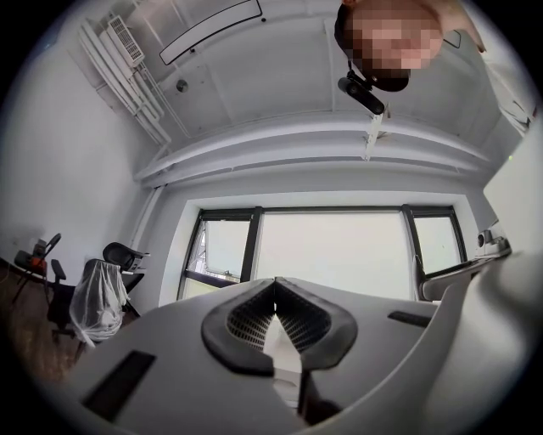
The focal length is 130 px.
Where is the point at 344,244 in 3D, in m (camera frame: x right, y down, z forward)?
(0.718, 0.271, 1.154)

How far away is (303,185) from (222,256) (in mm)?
1319

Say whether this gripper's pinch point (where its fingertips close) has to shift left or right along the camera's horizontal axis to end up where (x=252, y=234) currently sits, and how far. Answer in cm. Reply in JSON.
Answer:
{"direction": "left", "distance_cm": 21.9}

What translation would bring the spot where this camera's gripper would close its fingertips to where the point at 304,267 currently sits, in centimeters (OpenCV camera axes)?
(30.0, 43.5, 106.4)

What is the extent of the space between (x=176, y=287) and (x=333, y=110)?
10.006ft

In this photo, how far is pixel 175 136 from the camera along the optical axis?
182.9 centimetres

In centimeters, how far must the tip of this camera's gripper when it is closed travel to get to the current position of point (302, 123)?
94.8

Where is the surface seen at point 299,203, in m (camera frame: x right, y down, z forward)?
(0.276, -0.139, 1.298)

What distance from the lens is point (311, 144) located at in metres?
0.884

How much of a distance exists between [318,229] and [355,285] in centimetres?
65.8

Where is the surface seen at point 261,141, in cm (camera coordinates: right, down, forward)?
(-9.0, -64.0, 99.1)

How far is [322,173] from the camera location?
3.694 ft

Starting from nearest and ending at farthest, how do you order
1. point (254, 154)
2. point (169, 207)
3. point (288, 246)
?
point (254, 154) → point (288, 246) → point (169, 207)

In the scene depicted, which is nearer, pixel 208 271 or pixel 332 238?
pixel 332 238

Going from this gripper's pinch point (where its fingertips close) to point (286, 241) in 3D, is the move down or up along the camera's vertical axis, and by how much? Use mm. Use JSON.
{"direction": "down", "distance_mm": 207}

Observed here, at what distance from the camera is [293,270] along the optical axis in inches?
46.61

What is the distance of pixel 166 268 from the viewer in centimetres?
113.9

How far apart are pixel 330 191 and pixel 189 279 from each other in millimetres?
1857

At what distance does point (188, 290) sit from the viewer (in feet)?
4.331

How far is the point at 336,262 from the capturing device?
3.639 feet

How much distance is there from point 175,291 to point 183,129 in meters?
2.586

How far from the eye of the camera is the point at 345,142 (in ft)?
2.676

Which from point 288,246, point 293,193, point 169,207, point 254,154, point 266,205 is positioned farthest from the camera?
point 169,207

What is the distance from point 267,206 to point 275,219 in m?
0.179

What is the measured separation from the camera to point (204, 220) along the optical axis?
5.460 feet

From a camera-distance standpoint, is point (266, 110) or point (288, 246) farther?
point (266, 110)

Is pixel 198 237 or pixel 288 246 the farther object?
pixel 198 237
